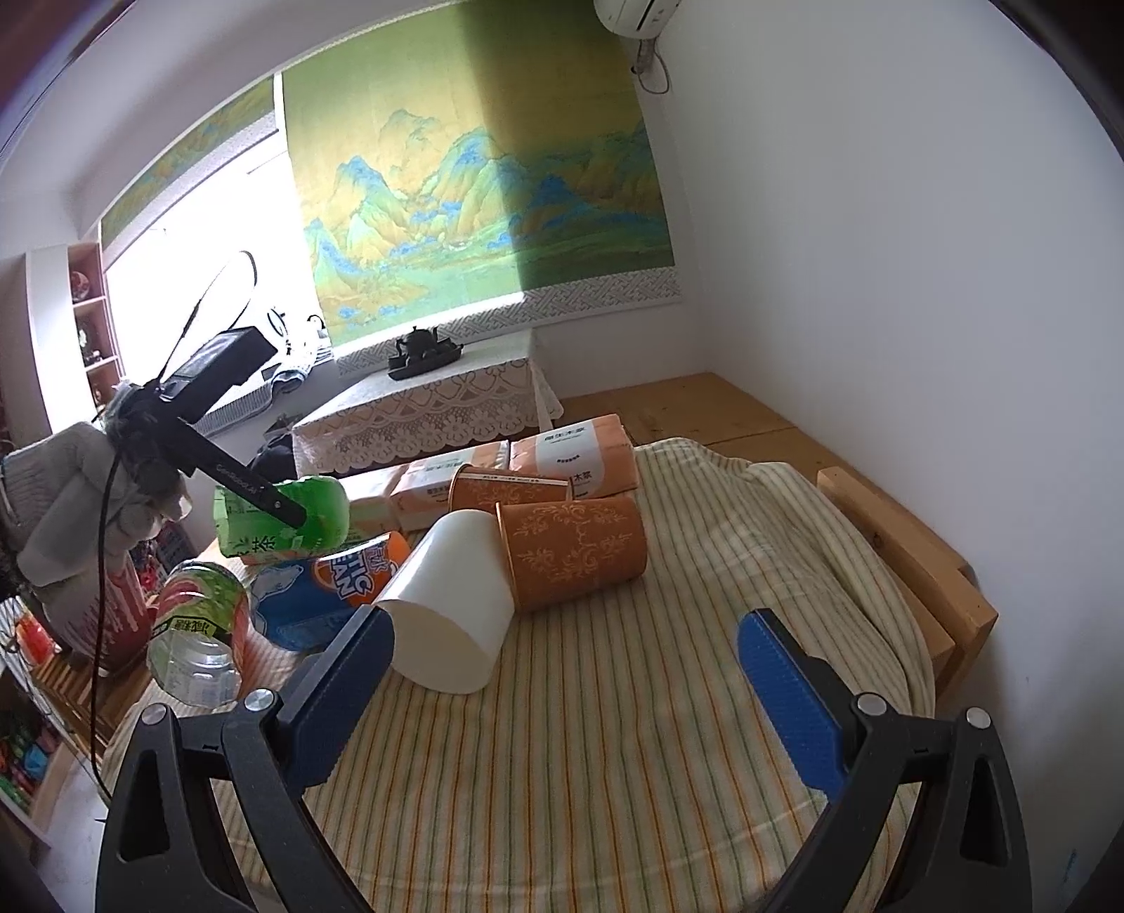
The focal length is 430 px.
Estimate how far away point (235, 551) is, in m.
0.277
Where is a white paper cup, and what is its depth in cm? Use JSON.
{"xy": [450, 603], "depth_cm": 20.0}
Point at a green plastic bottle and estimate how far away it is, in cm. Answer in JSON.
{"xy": [247, 531], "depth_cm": 28.0}
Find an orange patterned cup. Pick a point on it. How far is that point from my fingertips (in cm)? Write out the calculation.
Where the fingertips would meet: at (568, 605), depth ≈ 12.9 cm
Orange patterned cup: at (567, 550), depth ≈ 24.8 cm
Ahead = object depth - fingertip depth = 24.8 - 12.9 = 11.9 cm
Right of the fingertips ≈ 0.1 cm
Down from the fingertips ≈ 0.0 cm
Total distance = √(ahead² + right² + down²) = √(11.9² + 0.1² + 0.0²) = 11.9 cm
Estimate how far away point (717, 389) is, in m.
1.532
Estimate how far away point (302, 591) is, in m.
0.245
